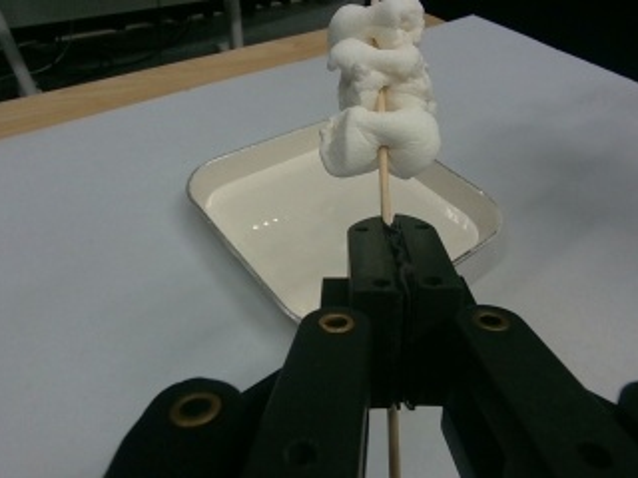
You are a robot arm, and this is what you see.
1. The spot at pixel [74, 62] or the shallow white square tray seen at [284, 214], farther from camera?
spot at pixel [74, 62]
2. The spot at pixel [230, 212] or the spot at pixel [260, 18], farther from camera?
spot at pixel [260, 18]
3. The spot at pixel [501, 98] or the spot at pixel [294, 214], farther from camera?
spot at pixel [501, 98]
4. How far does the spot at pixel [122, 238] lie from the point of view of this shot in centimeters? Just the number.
25.7
